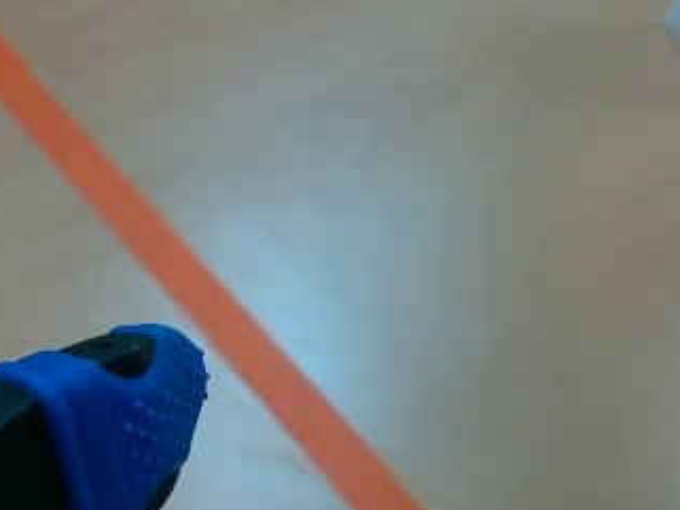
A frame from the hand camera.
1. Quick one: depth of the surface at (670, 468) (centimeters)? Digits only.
30.0
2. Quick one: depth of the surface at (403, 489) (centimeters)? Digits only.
29.0
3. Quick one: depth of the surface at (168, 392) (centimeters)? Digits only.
10.2
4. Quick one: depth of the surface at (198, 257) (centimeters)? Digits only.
34.2
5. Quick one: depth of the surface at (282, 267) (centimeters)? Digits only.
34.1
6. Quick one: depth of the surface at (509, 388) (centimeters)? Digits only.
31.6
